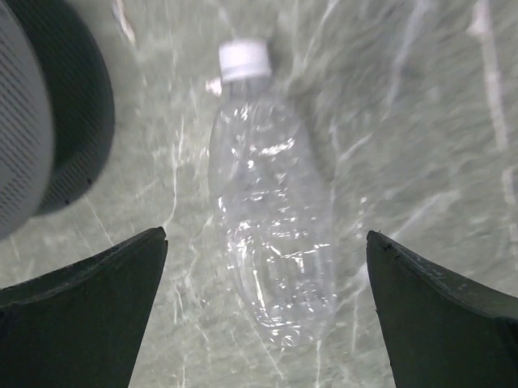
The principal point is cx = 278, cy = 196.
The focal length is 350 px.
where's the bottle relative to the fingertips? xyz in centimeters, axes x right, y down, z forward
(-0.3, -2.7, 11.8)
